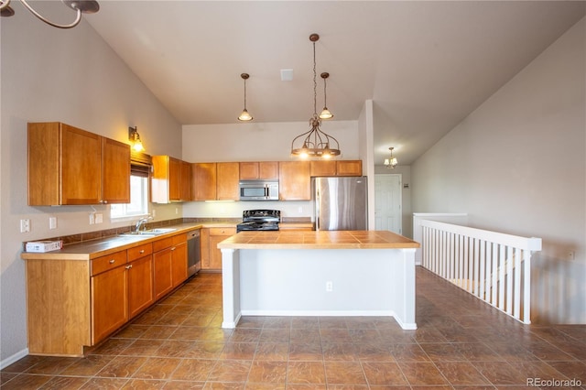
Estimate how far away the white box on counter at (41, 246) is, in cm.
233.2
